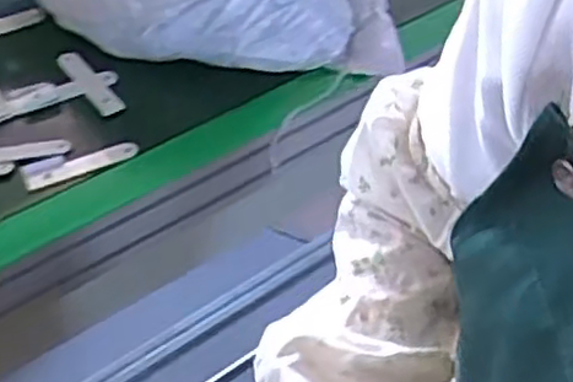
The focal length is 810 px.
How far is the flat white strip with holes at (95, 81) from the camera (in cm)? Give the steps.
Opposite edges: (68, 52), (123, 111)
True span: about 7.6 cm
Span in pixels = sqrt((123 - 68)^2 + (111 - 52)^2) = 81 px
Depth = focal length * true span / span in pixels = 810 * 7.6 / 81 = 76.0 cm
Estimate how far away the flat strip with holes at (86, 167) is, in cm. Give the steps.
Opposite edges: (22, 181), (138, 150)
True span: about 10.6 cm
Span in pixels = sqrt((138 - 22)^2 + (181 - 150)^2) = 120 px
Depth = focal length * true span / span in pixels = 810 * 10.6 / 120 = 71.5 cm
